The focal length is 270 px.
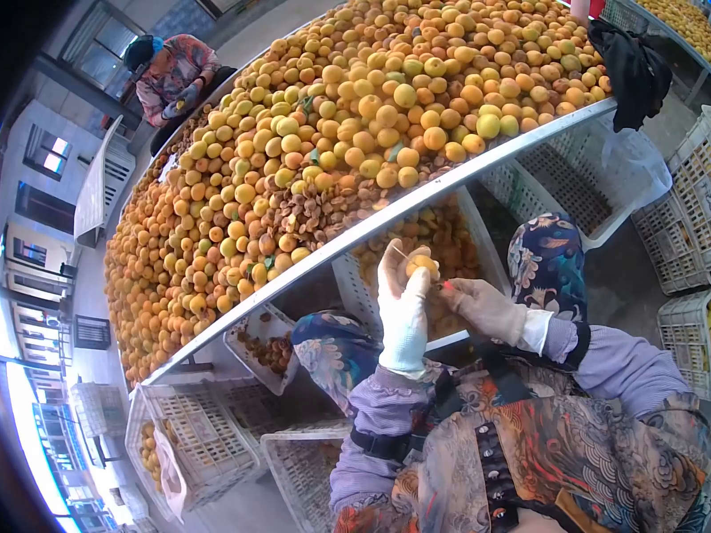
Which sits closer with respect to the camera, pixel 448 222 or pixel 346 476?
pixel 346 476

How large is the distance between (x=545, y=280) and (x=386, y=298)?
0.24 m

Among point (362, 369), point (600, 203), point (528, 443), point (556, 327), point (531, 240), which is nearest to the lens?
point (528, 443)

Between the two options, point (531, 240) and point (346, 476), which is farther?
point (531, 240)

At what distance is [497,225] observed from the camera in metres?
0.80

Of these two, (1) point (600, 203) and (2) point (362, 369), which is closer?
(2) point (362, 369)

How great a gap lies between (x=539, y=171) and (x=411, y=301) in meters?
0.82

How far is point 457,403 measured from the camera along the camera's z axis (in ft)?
1.01

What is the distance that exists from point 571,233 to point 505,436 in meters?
0.30

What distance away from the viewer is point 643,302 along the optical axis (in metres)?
0.53

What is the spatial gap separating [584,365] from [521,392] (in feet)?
0.30

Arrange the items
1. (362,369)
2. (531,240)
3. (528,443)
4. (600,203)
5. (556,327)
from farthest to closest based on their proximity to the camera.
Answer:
(600,203) > (362,369) > (531,240) > (556,327) > (528,443)

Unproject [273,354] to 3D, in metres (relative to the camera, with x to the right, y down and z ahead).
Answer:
(-0.311, 0.322, 0.951)

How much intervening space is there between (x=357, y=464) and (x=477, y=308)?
24.9 centimetres

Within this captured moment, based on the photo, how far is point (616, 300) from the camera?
2.019 ft

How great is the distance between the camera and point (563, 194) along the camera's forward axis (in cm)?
70.1

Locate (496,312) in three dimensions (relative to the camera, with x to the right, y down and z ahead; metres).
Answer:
(0.162, 0.053, 0.282)

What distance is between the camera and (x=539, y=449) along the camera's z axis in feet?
0.59

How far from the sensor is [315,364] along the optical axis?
42.4 centimetres

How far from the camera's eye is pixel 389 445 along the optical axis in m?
0.29

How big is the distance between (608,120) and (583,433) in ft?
2.62

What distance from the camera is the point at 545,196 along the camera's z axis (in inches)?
20.27

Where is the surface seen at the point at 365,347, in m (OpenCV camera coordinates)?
(0.014, 0.134, 0.439)
